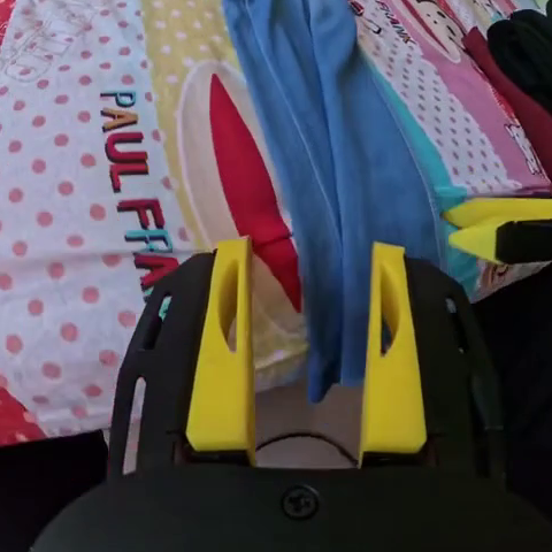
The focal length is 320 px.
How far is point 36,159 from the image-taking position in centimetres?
14.5

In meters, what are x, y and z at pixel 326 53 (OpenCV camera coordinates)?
(0.038, -0.189, 0.234)

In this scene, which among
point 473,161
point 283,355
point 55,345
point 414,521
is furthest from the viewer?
point 473,161

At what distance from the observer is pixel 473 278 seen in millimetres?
262

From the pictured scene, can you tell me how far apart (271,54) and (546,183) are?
0.40m

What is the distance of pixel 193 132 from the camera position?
0.594 feet

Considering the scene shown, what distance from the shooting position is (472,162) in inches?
10.81

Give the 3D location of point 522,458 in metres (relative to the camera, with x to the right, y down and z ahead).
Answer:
(0.276, 0.220, 0.273)

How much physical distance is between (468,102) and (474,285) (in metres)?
0.23

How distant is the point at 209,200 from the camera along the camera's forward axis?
0.17 m

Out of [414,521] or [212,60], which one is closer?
[414,521]

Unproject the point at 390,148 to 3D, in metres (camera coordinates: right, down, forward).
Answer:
(0.086, -0.097, 0.225)

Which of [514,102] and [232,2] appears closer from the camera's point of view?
[232,2]

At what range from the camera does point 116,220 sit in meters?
0.15

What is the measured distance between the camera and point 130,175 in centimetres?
16.3

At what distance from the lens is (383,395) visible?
7.1 cm

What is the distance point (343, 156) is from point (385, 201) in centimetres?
4.3

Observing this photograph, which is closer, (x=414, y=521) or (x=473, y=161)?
(x=414, y=521)

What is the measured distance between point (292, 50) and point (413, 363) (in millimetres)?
257

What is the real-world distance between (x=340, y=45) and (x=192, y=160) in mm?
186

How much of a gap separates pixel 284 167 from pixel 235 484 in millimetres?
175

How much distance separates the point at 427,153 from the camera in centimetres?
25.1

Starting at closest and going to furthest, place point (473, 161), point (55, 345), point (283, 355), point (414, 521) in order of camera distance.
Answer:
1. point (414, 521)
2. point (55, 345)
3. point (283, 355)
4. point (473, 161)
